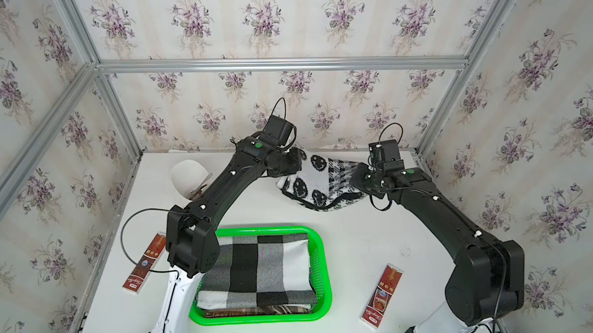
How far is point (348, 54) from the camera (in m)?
0.984
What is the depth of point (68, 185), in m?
0.875
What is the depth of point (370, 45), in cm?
95.4
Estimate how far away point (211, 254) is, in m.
0.580
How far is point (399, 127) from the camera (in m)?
1.196
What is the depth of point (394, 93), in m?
1.085
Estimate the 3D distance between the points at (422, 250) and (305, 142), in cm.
58.8
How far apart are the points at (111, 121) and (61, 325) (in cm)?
67.3
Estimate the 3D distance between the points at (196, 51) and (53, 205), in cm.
61.3
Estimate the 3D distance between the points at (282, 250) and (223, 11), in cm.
72.1
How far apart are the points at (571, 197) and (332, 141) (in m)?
0.731
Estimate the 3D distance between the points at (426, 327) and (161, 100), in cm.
104.6
